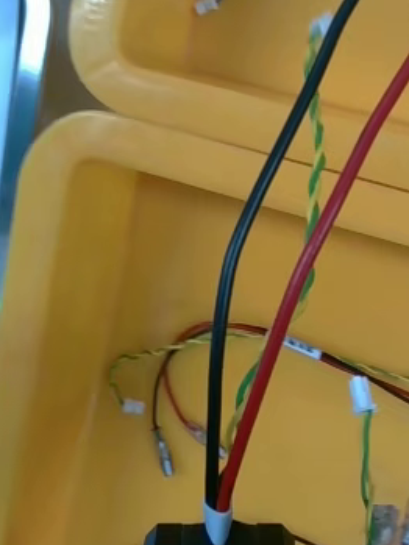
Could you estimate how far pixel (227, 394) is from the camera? About 27.2 cm
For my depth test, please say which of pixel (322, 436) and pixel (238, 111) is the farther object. Pixel (322, 436)
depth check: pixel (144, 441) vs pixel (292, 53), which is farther Pixel (144, 441)
